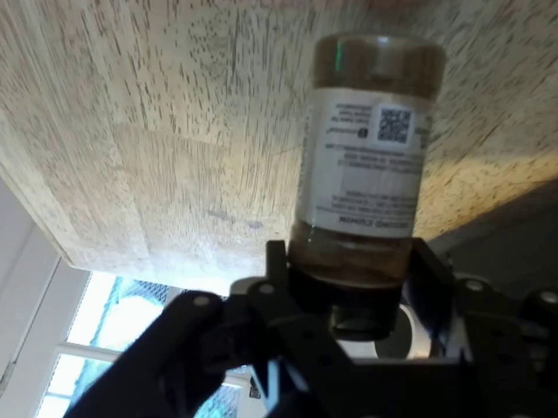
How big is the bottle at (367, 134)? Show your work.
Actual size ≈ 7.9 cm
Edge pixels: (346, 287), (382, 34)
Size in the image = sqrt((382 - 346)^2 + (287 - 34)^2) = 256 px
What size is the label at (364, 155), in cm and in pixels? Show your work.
Actual size ≈ 4.4 cm
Edge pixels: (355, 234), (372, 92)
Size in the image = sqrt((372 - 355)^2 + (234 - 92)^2) = 143 px
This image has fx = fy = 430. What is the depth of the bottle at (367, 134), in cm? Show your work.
Depth = focal length * actual size / size in the image = 430 * 7.9 / 256 = 13.3 cm
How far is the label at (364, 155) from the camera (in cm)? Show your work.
Depth = focal length * actual size / size in the image = 430 * 4.4 / 143 = 13.2 cm
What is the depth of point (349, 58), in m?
0.130
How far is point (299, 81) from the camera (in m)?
0.197
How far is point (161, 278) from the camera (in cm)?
47.9
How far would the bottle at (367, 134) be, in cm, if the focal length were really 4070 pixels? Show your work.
Depth = focal length * actual size / size in the image = 4070 * 7.9 / 256 = 125.6 cm
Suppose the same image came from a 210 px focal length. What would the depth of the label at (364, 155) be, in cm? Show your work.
Depth = focal length * actual size / size in the image = 210 * 4.4 / 143 = 6.5 cm
